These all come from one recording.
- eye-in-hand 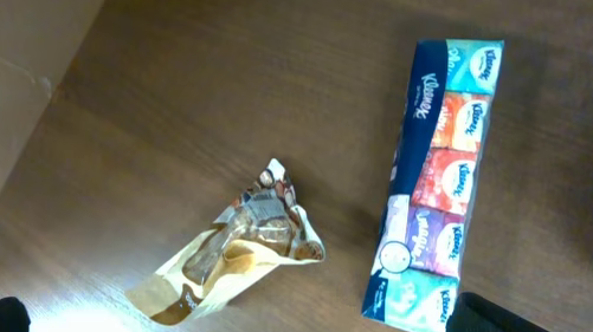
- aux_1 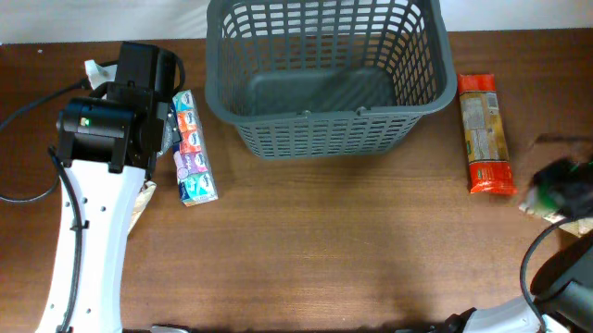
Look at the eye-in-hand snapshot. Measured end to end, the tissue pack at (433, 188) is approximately 27 centimeters.
